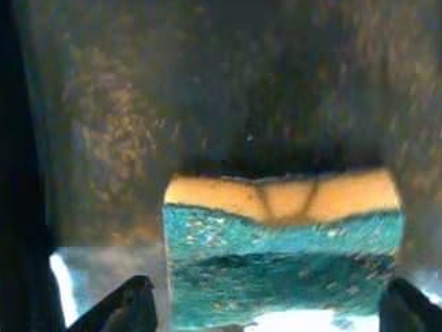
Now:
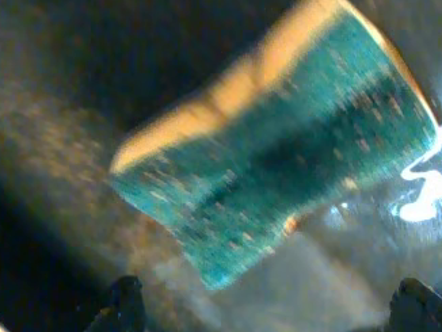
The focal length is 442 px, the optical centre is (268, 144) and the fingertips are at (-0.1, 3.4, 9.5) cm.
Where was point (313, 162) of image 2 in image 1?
[310, 280]
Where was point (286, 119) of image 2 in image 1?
[314, 244]
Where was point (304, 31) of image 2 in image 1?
[367, 201]
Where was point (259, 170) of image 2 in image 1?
[269, 263]
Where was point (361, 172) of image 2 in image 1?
[340, 307]
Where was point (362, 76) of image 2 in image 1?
[379, 248]
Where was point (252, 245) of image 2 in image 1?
[231, 315]
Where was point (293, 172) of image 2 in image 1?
[292, 279]
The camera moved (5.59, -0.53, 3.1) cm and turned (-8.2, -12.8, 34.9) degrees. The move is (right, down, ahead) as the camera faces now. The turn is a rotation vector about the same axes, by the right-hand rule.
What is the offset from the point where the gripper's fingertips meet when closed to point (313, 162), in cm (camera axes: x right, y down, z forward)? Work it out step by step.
In image 1: (310, 280)
Lens distortion: small
Without the rotation = (310, 280) rotated by (8.2, 12.8, -34.9) degrees = (461, 144)
Shift in x = 461 − 313 = 148 px
Pixels from centre = 461 − 268 = 193 px
Depth = (focal length × move right − pixels from centre × move ahead) / shift = (442 × 5.59 − 193 × 3.1) / 148 = (2470.78 − 598.3) / 148 = 1872.48 / 148 = 12.7 cm
Right of the camera = (x − centre x) × depth / focal length = (313 − 268) × 12.7 / 442 = 1.3 cm
Down from the camera = (y − centre y) × depth / focal length = (162 − 144) × 12.7 / 442 = 0.5 cm
Offset = (right, down, depth) − fingertips = (1.3, 0.5, 12.7) − (-0.1, 3.4, 9.5) = (1.4, -2.9, 3.2) cm
Would the fingertips close on that exact spot? no
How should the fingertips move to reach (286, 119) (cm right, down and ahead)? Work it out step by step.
In image 1: (314, 244)
Lens distortion: small
Without the rotation = (314, 244) rotated by (8.2, 12.8, -34.9) degrees = (444, 111)
Shift in x = 444 − 286 = 158 px
Pixels from centre = 444 − 268 = 176 px
Depth = (focal length × move right − pixels from centre × move ahead) / shift = (442 × 5.59 − 176 × 3.1) / 158 = (2470.78 − 545.6) / 158 = 1925.18 / 158 = 12.2 cm
Right of the camera = (x − centre x) × depth / focal length = (286 − 268) × 12.2 / 442 = 0.5 cm
Down from the camera = (y − centre y) × depth / focal length = (119 − 144) × 12.2 / 442 = -0.7 cm
Offset = (right, down, depth) − fingertips = (0.5, -0.7, 12.2) − (-0.1, 3.4, 9.5) = (0.6, -4.1, 2.7) cm
Would the fingertips close on that exact spot? no
